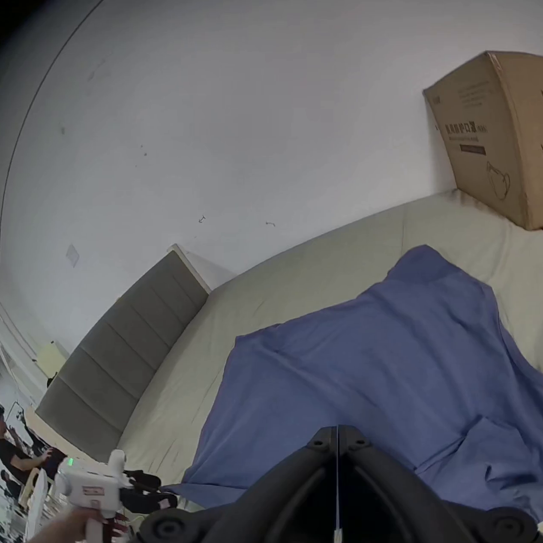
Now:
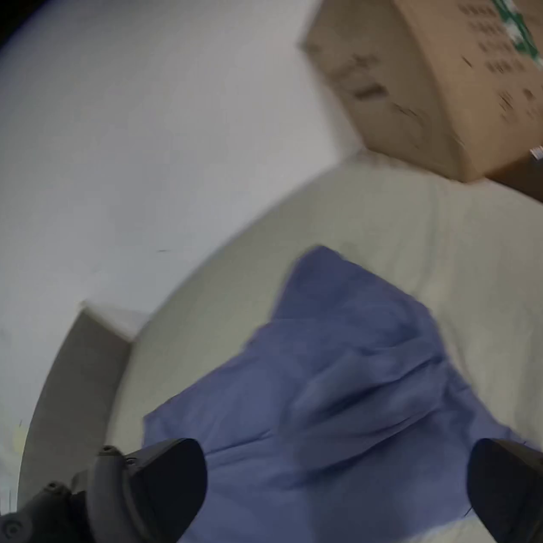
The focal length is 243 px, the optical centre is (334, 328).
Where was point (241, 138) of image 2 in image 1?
[361, 152]
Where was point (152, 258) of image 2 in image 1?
[255, 227]
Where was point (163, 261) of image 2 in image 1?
[264, 232]
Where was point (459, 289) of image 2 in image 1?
[509, 286]
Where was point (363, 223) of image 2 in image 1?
[452, 240]
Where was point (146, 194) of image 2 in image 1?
[269, 172]
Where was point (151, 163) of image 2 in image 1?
[280, 148]
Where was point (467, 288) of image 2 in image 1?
[514, 286]
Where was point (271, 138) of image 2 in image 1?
[384, 159]
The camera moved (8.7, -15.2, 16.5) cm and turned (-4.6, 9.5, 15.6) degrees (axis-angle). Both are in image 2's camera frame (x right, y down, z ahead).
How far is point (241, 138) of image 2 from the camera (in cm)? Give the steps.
In image 1: (361, 152)
Lens distortion: too large to triangulate
Depth by eye ~ 65.6 cm
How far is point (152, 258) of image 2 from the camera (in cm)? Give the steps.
In image 1: (255, 227)
Lens distortion: too large to triangulate
Depth by eye ~ 88.1 cm
